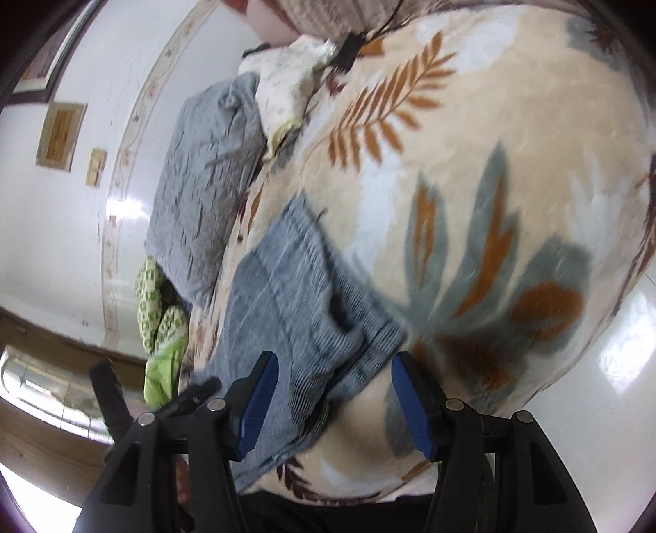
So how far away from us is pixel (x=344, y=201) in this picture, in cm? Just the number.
18.2

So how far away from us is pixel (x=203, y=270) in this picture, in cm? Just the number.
61.7

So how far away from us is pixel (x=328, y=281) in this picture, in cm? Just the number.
14.1

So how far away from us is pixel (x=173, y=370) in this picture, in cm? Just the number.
75.2

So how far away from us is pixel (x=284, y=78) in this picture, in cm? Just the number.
34.0

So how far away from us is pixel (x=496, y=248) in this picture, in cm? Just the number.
9.0

